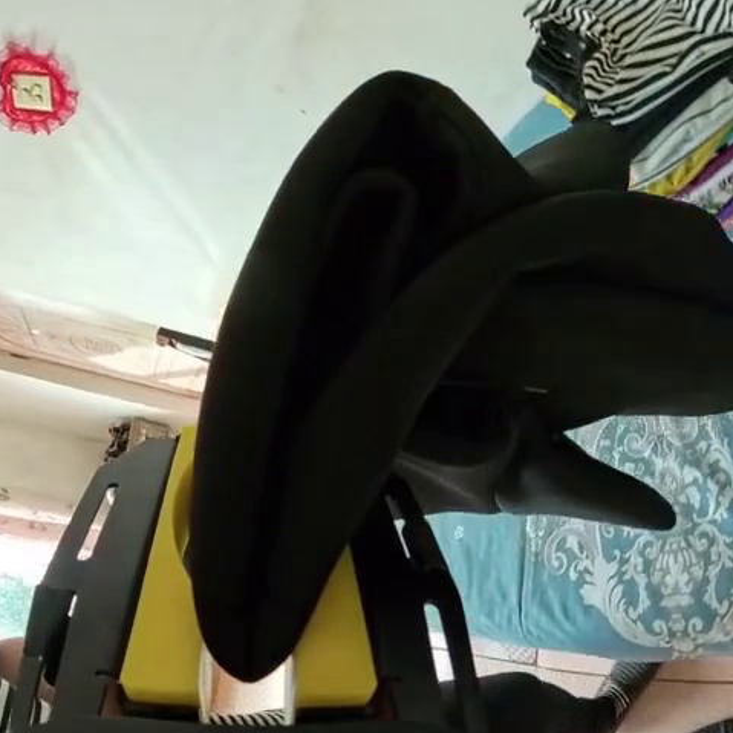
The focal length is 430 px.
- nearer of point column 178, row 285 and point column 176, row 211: Point column 176, row 211.
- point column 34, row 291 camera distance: 1.31 m.
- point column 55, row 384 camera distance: 2.05 m.
